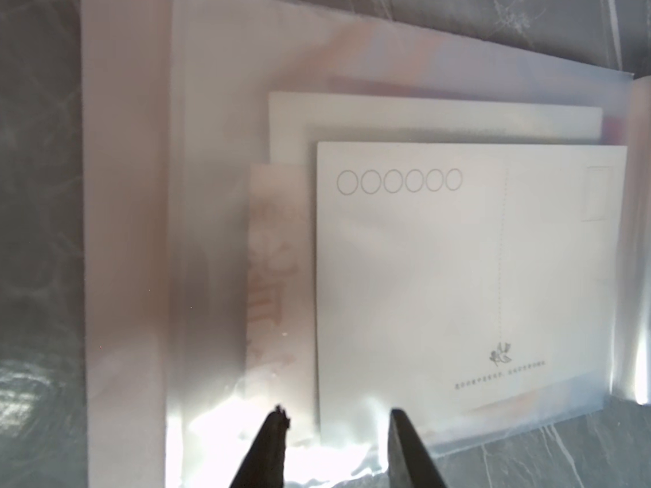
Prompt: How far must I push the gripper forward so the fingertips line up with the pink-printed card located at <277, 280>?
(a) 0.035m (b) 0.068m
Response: a

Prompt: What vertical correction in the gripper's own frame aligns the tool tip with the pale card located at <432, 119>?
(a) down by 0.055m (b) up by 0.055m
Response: b

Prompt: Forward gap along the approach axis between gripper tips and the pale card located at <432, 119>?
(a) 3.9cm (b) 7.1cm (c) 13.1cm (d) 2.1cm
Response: b

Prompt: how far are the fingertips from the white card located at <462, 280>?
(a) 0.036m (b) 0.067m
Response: b

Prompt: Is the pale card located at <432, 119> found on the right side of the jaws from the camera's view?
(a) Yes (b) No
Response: a

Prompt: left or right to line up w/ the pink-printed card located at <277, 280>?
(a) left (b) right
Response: a

